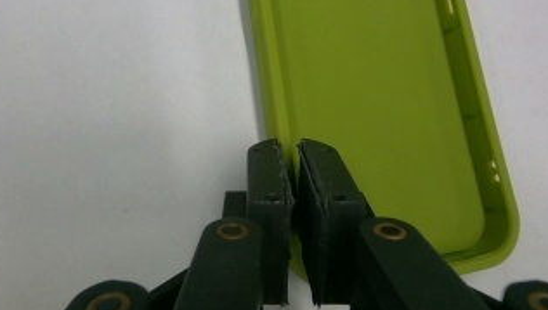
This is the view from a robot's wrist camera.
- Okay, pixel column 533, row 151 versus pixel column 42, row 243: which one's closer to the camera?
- Pixel column 42, row 243.
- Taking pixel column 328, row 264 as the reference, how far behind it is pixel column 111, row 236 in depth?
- 3.1 cm.
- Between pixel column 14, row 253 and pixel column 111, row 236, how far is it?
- 2.4 cm.
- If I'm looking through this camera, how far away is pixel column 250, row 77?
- 12.2 cm.
